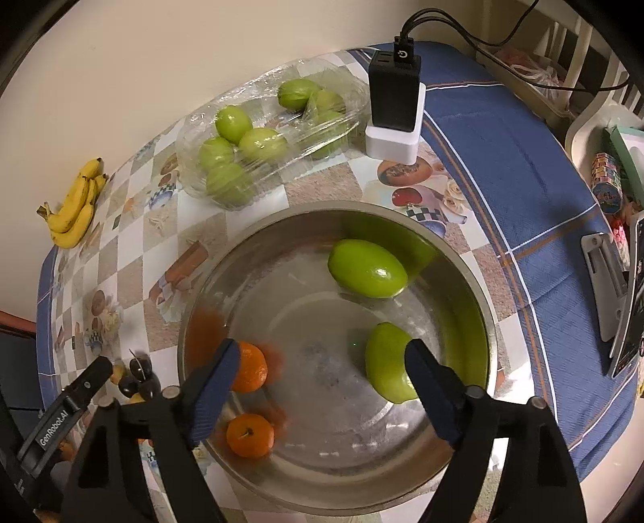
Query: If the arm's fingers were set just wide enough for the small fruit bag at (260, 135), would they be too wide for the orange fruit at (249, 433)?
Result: yes
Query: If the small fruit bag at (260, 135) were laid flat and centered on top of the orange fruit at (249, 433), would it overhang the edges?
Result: yes
